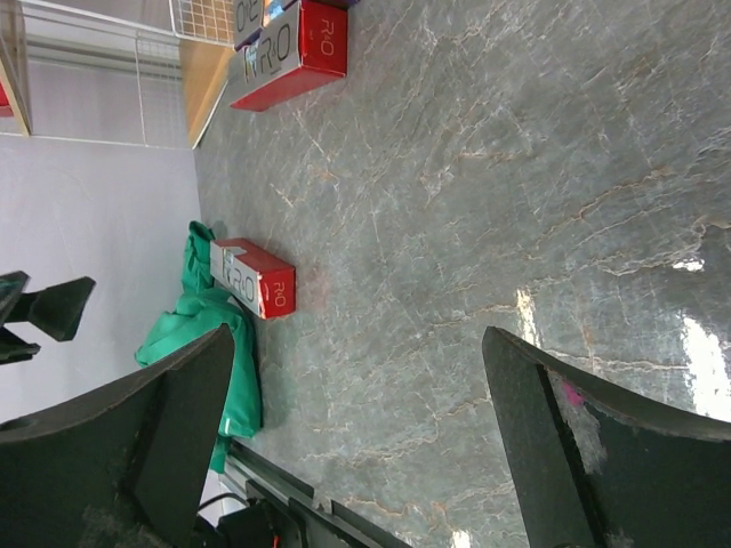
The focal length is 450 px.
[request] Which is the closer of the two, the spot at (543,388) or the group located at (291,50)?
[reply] The closer one is the spot at (543,388).
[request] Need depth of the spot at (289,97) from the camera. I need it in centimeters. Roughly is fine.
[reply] Around 43cm.
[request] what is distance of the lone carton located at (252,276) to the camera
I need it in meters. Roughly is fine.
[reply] It's about 0.45m away.
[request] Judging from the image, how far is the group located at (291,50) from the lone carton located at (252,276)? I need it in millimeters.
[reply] The distance is about 215mm.
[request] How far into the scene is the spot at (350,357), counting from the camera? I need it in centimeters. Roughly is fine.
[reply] About 38cm from the camera.
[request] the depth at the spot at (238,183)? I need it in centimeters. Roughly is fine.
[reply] Approximately 60cm.
